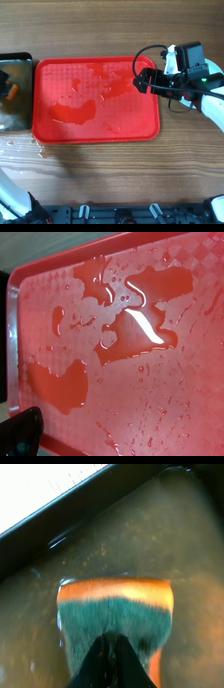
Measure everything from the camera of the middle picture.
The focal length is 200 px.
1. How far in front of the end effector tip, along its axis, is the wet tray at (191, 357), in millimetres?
102
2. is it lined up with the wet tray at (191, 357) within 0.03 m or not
No.
